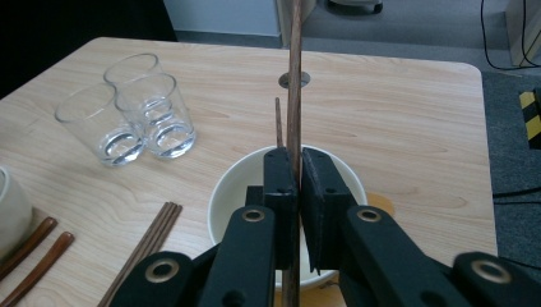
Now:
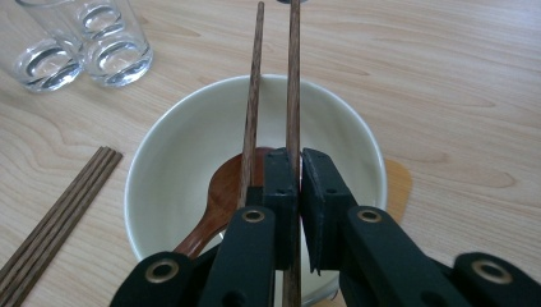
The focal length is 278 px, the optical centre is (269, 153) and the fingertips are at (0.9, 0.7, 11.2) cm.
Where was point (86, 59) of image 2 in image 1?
[148, 139]
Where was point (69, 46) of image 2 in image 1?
[138, 129]
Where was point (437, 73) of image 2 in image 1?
[403, 131]
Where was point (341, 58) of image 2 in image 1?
[334, 125]
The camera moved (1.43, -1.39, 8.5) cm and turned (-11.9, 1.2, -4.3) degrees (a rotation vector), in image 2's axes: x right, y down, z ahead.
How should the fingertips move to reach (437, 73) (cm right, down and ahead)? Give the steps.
Match in image 1: (403, 131)
Lens distortion: small
Corrected for the turn = (403, 131) rotated by (11.9, -1.2, 4.3) degrees = (404, 82)
Disparity in x = 404 - 437 = -33 px
Pixels from centre = 404 - 269 = 135 px
Depth = (focal length * move right - pixels from centre * move ahead) / disparity = (278 * 1.43 - 135 * 8.5) / (-33) = (397.54 - 1147.5) / (-33) = -749.96 / (-33) = 22.7 cm
Right of the camera = (x - centre x) * depth / focal length = (437 - 269) * 22.7 / 278 = 13.7 cm
Down from the camera = (y - centre y) * depth / focal length = (73 - 153) * 22.7 / 278 = -6.5 cm
From the fingertips = (right, down, depth) - fingertips = (13.7, -6.5, 22.7) - (0.9, 0.7, 11.2) = (12.8, -7.2, 11.5) cm
If I closed now, would that point be between the fingertips? no
